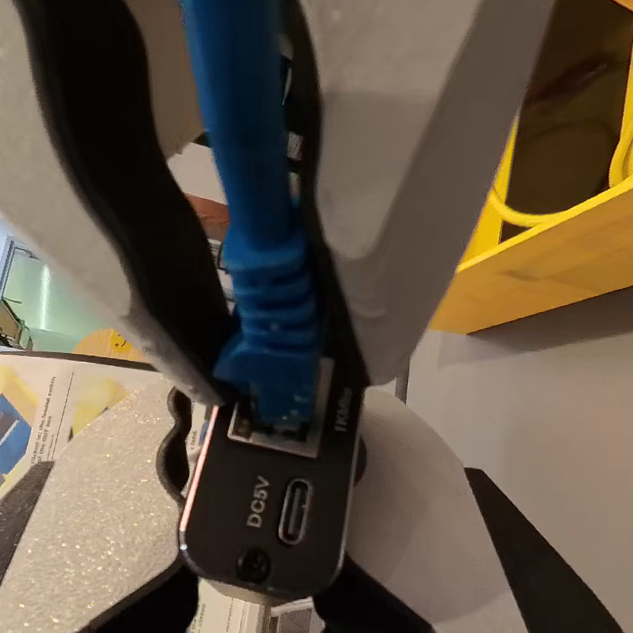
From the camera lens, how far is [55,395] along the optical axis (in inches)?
16.38

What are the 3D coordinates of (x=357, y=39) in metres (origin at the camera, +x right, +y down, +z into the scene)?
(0.003, -0.020, 0.041)

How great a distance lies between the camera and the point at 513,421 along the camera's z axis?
1.132ft

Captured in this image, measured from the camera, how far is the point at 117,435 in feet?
0.298

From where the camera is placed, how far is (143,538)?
67mm

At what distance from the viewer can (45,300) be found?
13.915 feet

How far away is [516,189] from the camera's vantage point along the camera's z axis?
305 millimetres

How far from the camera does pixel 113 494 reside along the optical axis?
75 millimetres

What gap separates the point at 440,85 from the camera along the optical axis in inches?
1.60

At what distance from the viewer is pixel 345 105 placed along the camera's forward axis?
0.140ft

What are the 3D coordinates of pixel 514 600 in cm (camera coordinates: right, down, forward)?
(2.9, 4.2, 6.4)
